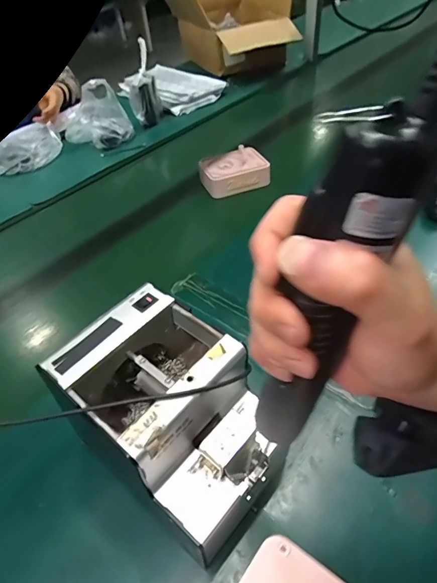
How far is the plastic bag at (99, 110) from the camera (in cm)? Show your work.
Opposite edges: (101, 78), (101, 150)
Actual size ≈ 18.7 cm
Size in the image = 150 − 78 = 72 px
Focal length ≈ 400 px
Distance = focal length × actual size ÷ size in the image = 400 × 18.7 ÷ 72 = 103.9 cm
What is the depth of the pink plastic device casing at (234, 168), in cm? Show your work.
Opposite edges: (200, 181), (269, 162)
Actual size ≈ 14.5 cm
Size in the image = √((269 − 200)² + (181 − 162)²) = 72 px
Distance = focal length × actual size ÷ size in the image = 400 × 14.5 ÷ 72 = 80.6 cm
